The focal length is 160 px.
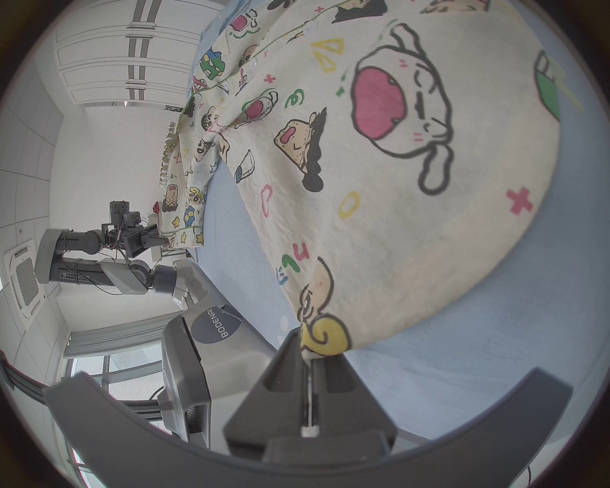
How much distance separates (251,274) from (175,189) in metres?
0.304

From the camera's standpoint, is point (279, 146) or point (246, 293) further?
point (246, 293)

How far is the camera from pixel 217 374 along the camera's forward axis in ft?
0.443

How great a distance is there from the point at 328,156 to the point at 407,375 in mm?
120

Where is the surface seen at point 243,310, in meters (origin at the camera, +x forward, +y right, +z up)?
(0.183, -0.073, -0.079)

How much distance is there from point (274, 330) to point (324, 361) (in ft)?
0.297

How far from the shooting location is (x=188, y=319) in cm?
20.7

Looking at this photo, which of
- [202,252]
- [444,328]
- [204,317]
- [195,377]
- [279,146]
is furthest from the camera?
[202,252]

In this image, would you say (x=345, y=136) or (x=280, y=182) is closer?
(x=345, y=136)

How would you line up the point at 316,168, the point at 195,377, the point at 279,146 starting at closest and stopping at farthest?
the point at 316,168
the point at 279,146
the point at 195,377

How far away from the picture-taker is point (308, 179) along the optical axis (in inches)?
3.38

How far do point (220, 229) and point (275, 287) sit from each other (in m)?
0.136

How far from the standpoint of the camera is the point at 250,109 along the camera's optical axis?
12.4 cm

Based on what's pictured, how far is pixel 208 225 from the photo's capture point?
10.04 inches

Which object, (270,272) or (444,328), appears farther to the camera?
(270,272)

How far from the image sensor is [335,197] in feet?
0.247

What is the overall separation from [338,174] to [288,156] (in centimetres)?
4.2

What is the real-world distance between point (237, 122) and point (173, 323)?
0.290 metres

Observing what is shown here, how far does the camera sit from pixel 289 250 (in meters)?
0.097

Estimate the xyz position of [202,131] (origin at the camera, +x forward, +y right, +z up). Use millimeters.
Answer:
(226, -180, 200)

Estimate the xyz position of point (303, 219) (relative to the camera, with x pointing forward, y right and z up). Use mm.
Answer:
(89, -1, 14)

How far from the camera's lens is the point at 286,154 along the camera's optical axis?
9.7cm

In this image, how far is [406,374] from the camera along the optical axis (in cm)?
6.3
